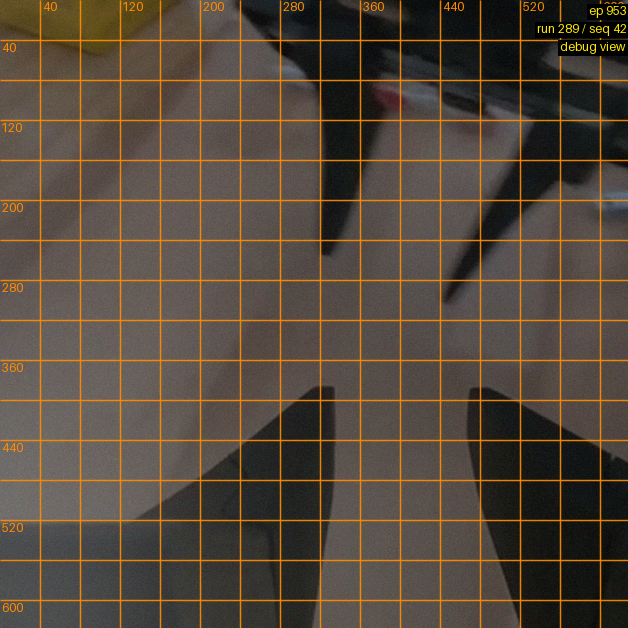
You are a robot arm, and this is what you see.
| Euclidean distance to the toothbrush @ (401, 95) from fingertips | 13.1 in |
